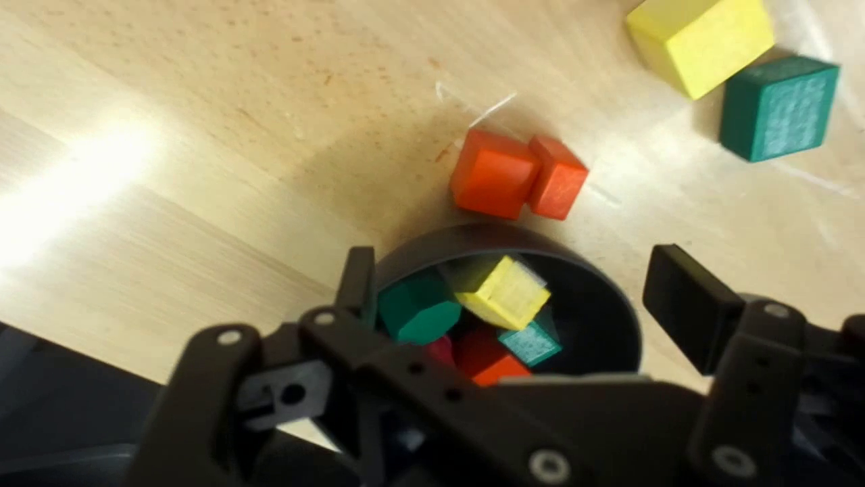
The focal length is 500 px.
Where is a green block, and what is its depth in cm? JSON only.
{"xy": [777, 108], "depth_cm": 23.7}
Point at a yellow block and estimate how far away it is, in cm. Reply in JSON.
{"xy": [703, 44], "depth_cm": 21.0}
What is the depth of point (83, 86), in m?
0.224
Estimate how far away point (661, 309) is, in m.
0.151
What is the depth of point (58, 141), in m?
0.236
